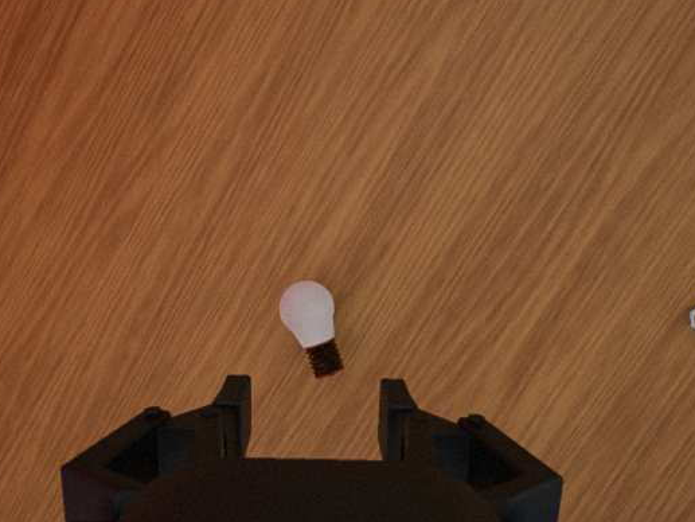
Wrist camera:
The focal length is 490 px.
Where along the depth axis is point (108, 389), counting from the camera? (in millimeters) 231
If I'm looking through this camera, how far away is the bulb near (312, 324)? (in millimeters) 196
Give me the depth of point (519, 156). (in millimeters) 204
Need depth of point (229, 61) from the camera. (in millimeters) 217
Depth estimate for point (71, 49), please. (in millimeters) 226
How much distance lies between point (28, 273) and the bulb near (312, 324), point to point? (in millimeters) 149
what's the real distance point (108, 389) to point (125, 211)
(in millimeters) 86
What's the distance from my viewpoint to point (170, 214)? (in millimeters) 224
